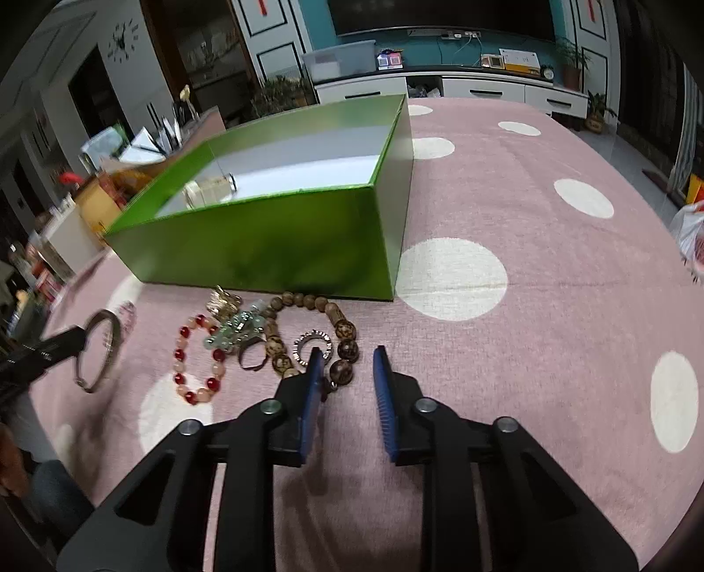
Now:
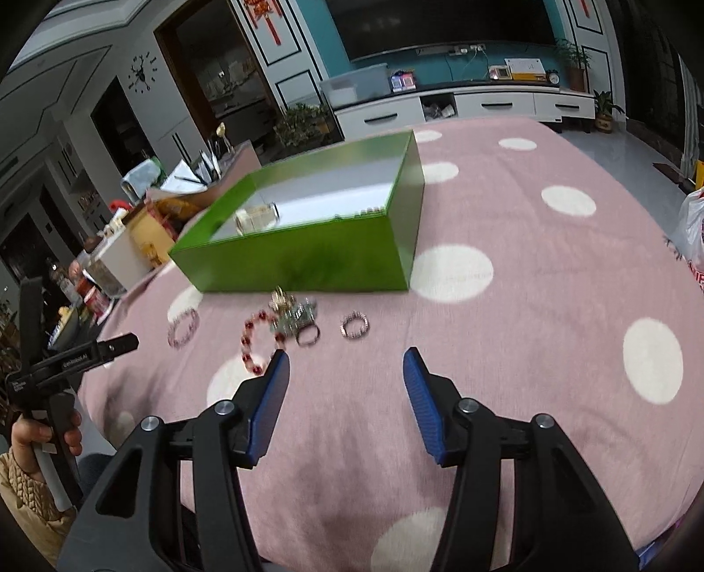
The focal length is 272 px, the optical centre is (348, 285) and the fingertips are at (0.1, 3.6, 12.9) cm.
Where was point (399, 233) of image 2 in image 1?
[385, 215]
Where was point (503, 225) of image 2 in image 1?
[513, 217]
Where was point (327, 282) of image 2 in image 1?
[286, 279]
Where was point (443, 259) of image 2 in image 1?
[440, 255]
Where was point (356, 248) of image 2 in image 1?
[325, 231]
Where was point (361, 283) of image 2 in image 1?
[330, 282]
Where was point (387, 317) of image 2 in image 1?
[364, 337]
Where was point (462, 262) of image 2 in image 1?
[466, 263]
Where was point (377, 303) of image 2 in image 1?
[349, 315]
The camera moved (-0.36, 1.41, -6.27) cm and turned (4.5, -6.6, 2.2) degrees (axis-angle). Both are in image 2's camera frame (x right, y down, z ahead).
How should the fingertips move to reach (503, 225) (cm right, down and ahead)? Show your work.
Match in image 1: (513, 217)
Lens distortion: significant, but it mostly cancels in the depth
Corrected for the turn = (513, 217) rotated by (-4.5, 6.6, -2.2) degrees = (553, 228)
Disparity in x = 553 - 503 = 50 px
Pixels from centre = 553 - 348 = 205 px
Depth = (focal length * move right - pixels from centre * move ahead) / disparity = (272 * (-0.36) - 205 * (-6.27)) / 50 = (-97.92 - (-1285.35)) / 50 = 1187.43 / 50 = 23.7 cm
Right of the camera ~ 15.6 cm
Down from the camera ~ -6.1 cm
From the fingertips = (right, down, depth) - fingertips = (15.6, -6.1, 23.7) - (0.1, 3.6, 12.9) = (15.5, -9.7, 10.8) cm
Would the fingertips close on that exact spot? no
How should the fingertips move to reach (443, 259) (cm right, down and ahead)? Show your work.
Match in image 1: (440, 255)
Lens distortion: small
Corrected for the turn = (440, 255) rotated by (-4.5, 6.6, -2.2) degrees = (475, 271)
Disparity in x = 475 - 443 = 32 px
Pixels from centre = 475 - 348 = 127 px
Depth = (focal length * move right - pixels from centre * move ahead) / disparity = (272 * (-0.36) - 127 * (-6.27)) / 32 = (-97.92 - (-796.29)) / 32 = 698.37 / 32 = 21.8 cm
Right of the camera ~ 8.0 cm
Down from the camera ~ -2.2 cm
From the fingertips = (right, down, depth) - fingertips = (8.0, -2.2, 21.8) - (0.1, 3.6, 12.9) = (7.9, -5.8, 8.9) cm
Would the fingertips close on that exact spot? no
